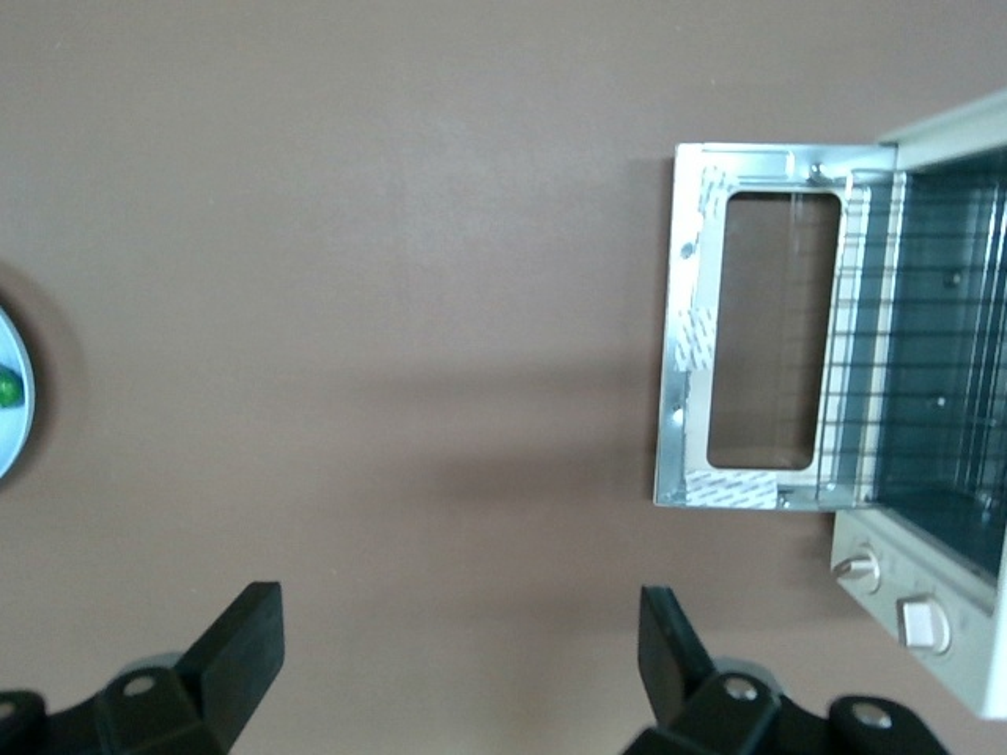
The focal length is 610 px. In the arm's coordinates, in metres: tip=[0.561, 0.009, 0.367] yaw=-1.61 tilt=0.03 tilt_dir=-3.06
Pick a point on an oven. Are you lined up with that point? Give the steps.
Oven: pixel (834, 368)
Going straight down, the gripper lands at: (499, 371)
Offset right in the image ~ 0.267 m
Offset up in the image ~ 0.003 m
Image right, in the arm's axes = (cos(yaw), sin(yaw)) = (cos(-1.61), sin(-1.61)) = (-0.039, -0.999)
Image up, in the arm's axes = (-sin(yaw), cos(yaw)) = (0.999, -0.039)
Move = offset right * image right + offset up * image up = 0.267 * (-0.039, -0.999) + 0.003 * (0.999, -0.039) = (-0.007, -0.267) m
New position = tip + move = (0.561, 0.009) + (-0.007, -0.267) = (0.554, -0.258) m
Distance to move = sqrt((-0.007)**2 + (-0.267)**2) = 0.267 m
Lined up (within 0.02 m)? 0.267 >= 0.02, so no
